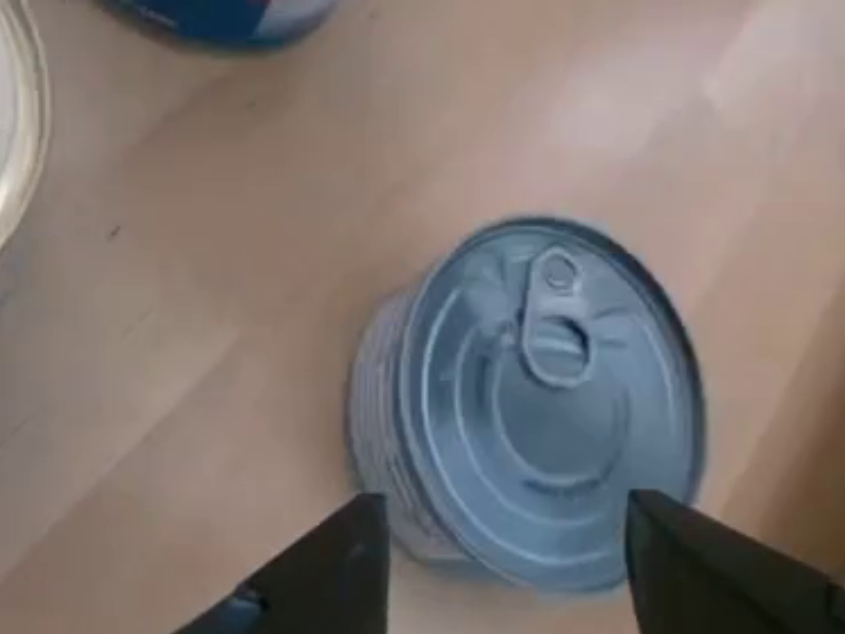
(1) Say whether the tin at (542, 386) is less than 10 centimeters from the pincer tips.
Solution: Yes
